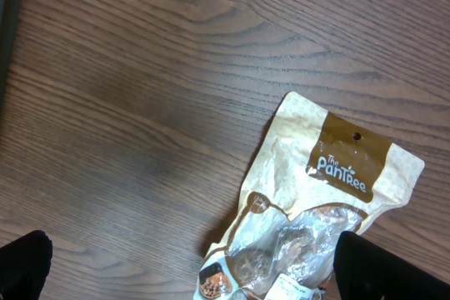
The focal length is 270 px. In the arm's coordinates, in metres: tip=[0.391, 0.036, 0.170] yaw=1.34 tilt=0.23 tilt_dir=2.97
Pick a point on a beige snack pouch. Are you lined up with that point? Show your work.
Beige snack pouch: at (332, 175)
Where the gripper would land: (191, 145)
Gap right in the picture ≈ 0.128 m
Gap up in the picture ≈ -0.020 m
Picture right, in the arm's axes = (cos(yaw), sin(yaw)) = (cos(1.34), sin(1.34)) = (0.229, 0.973)
Picture up, in the arm's axes = (-sin(yaw), cos(yaw)) = (-0.973, 0.229)
Move = gap right × picture right + gap up × picture up = 0.128 × (0.229, 0.973) + (-0.020) × (-0.973, 0.229) = (0.049, 0.120) m
Goal = tip + move = (0.391, 0.036) + (0.049, 0.120) = (0.440, 0.156) m
Distance to move = √(0.049² + 0.120²) = 0.130 m
Lined up (within 0.02 m)? 0.130 ≥ 0.02, so no
